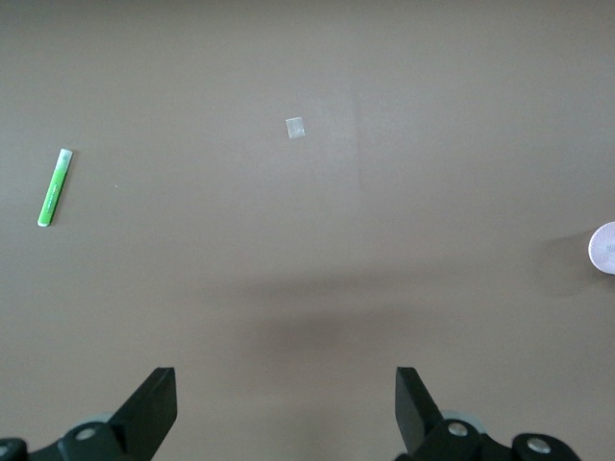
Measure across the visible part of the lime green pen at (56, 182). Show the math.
Actual span: about 12.9 cm
Endpoints: (43, 225), (67, 149)
Apparent span = sqrt((67 - 43)^2 + (225 - 149)^2) = 80 px
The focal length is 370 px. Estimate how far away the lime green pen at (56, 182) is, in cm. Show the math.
Depth = focal length * actual span / apparent span = 370 * 12.9 / 80 = 59.7 cm
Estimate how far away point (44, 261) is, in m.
0.61
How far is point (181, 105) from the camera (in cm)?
56.2
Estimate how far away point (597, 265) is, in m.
0.55
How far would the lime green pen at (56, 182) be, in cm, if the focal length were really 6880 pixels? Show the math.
Depth = focal length * actual span / apparent span = 6880 * 12.9 / 80 = 1109.4 cm
